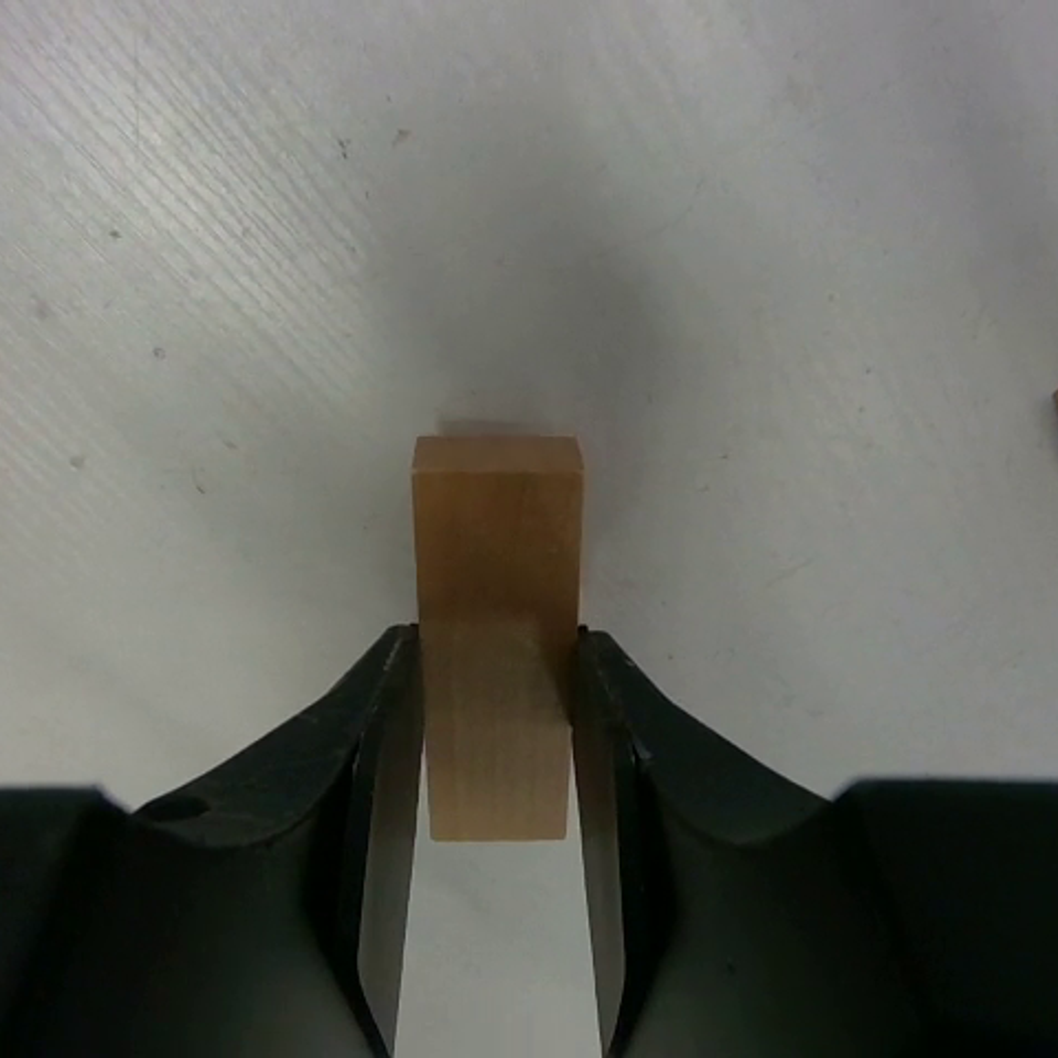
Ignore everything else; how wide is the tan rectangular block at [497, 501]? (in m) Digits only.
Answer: 0.024
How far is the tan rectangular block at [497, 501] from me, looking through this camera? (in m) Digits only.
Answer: 0.124
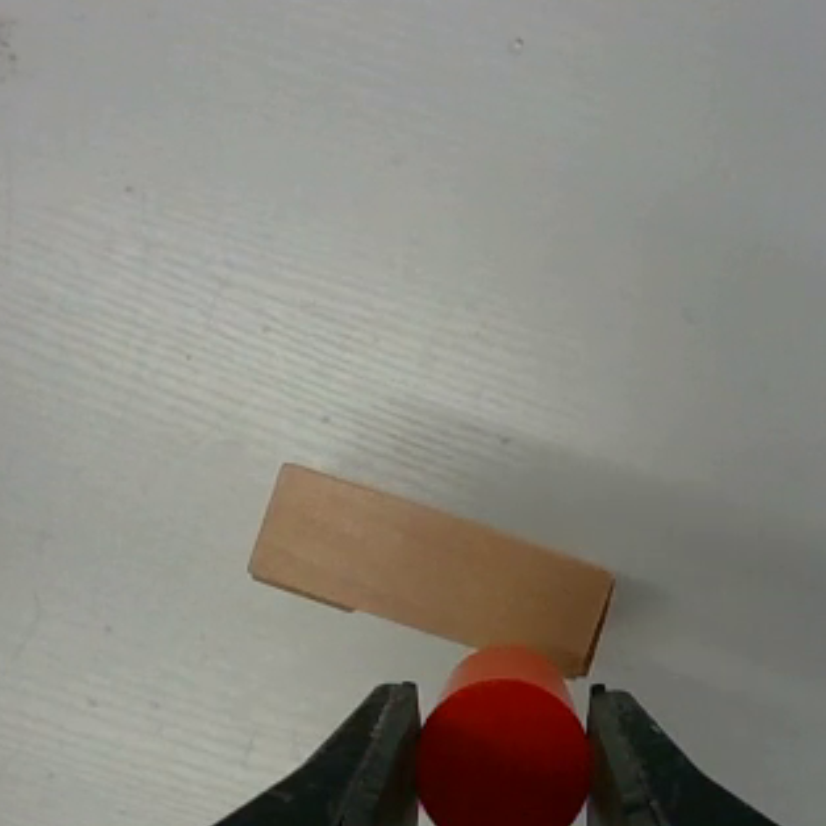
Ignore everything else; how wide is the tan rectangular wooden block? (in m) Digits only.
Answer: 0.025
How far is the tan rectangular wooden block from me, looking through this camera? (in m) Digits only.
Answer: 0.219
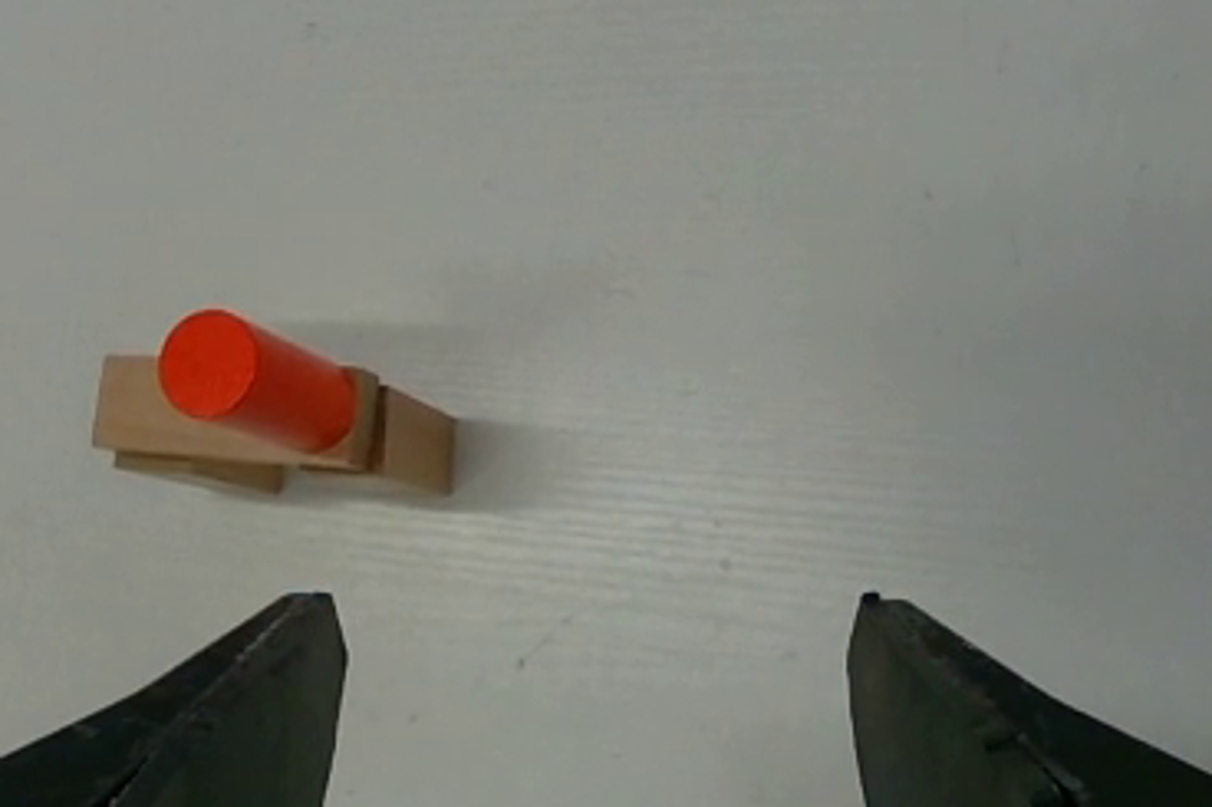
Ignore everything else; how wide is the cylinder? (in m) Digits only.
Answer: 0.022
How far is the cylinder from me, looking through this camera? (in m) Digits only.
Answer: 0.276
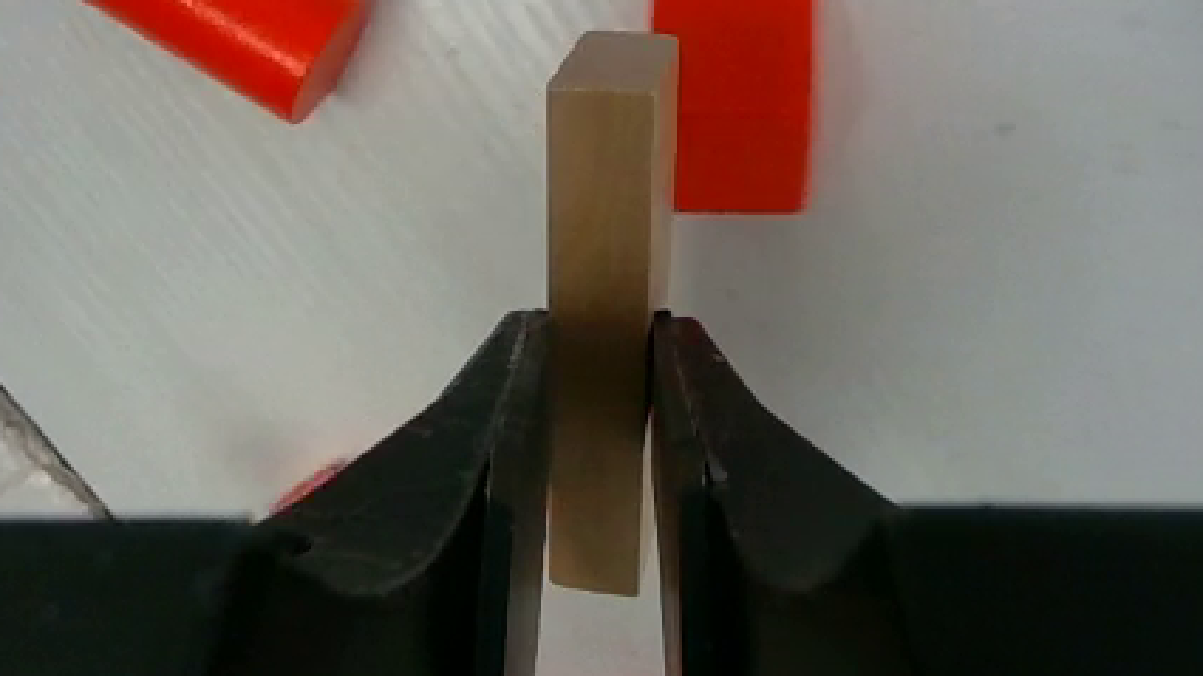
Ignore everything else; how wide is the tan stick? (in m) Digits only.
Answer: 0.013
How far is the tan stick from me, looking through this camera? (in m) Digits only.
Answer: 0.129
